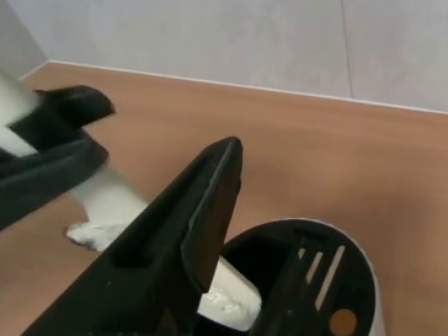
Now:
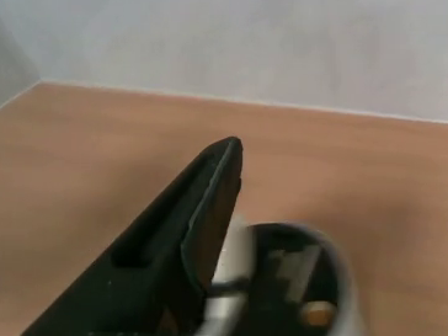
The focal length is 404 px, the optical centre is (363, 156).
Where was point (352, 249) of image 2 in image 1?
[367, 245]
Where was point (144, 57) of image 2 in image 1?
[153, 40]
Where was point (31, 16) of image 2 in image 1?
out of view
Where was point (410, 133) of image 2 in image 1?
[427, 126]
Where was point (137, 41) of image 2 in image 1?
[146, 24]
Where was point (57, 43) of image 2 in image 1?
[64, 24]
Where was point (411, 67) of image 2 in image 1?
[432, 58]
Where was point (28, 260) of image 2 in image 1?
[34, 247]
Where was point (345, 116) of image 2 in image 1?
[359, 107]
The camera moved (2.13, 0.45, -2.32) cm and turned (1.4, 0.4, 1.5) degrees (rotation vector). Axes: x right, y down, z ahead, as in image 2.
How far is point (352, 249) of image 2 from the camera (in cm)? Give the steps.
Match in image 1: (367, 245)
Lens distortion: small
Without the rotation = (367, 245) rotated by (-1.4, -0.4, -1.5) degrees = (367, 255)
Parallax in x = 367 - 352 = 15 px
Pixels from centre = 367 - 363 = 4 px
Depth = (focal length · move right - pixels from centre · move ahead) / parallax = (404 · 2.13 - 4 · (-2.32)) / 15 = (860.52 - (-9.28)) / 15 = 869.8 / 15 = 58.0 cm
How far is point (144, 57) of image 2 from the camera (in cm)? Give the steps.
Match in image 1: (153, 40)
Lens distortion: small
Without the rotation = (153, 40) rotated by (-1.4, -0.4, -1.5) degrees = (148, 56)
Parallax in x = 148 - 144 = 4 px, too small to triangulate
Depth by eye ≈ 87.7 cm
